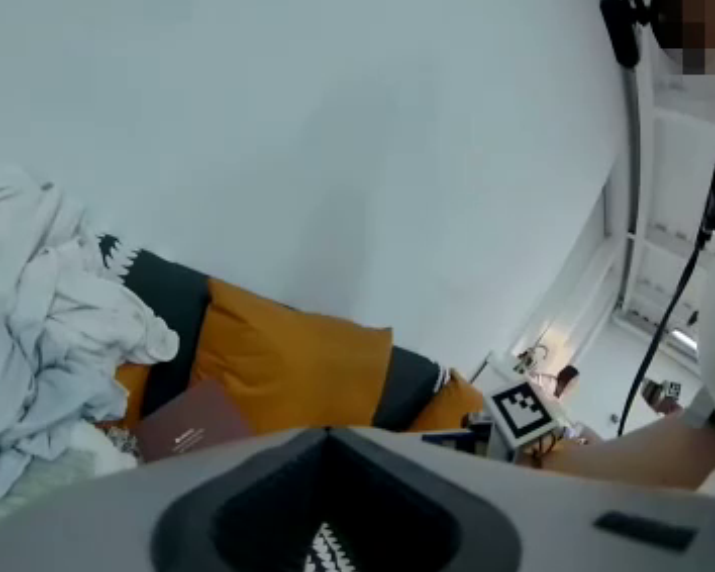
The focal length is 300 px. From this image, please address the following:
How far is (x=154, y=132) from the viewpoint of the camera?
38.4 cm

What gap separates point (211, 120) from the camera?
1.405ft

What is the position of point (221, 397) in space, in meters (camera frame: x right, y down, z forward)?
(-0.204, 0.173, 0.419)

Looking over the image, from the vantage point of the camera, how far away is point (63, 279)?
0.872 feet

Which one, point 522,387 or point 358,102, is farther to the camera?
point 358,102

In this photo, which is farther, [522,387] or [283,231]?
[283,231]

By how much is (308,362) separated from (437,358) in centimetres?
84.4

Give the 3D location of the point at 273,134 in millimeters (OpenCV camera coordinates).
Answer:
(-148, -278, 501)

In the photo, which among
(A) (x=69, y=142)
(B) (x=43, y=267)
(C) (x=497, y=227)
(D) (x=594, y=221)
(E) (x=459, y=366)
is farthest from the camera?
(D) (x=594, y=221)

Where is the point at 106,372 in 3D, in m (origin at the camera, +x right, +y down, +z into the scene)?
(-0.341, 0.124, 0.326)

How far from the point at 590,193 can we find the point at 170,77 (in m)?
2.054

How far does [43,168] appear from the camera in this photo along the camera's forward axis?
0.298 meters

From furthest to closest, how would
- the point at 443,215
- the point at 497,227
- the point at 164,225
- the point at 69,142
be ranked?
the point at 497,227
the point at 443,215
the point at 164,225
the point at 69,142

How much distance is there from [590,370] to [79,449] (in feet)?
18.026

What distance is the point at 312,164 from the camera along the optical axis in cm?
57.2

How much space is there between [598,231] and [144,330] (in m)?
3.488

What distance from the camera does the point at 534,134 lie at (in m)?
0.969

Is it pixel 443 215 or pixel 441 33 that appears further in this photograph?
pixel 443 215

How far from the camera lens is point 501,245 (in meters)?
1.147

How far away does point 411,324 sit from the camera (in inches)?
40.33

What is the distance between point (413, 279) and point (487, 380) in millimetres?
1040

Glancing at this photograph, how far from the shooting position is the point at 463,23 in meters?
0.608

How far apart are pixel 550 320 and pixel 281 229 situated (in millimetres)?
3082
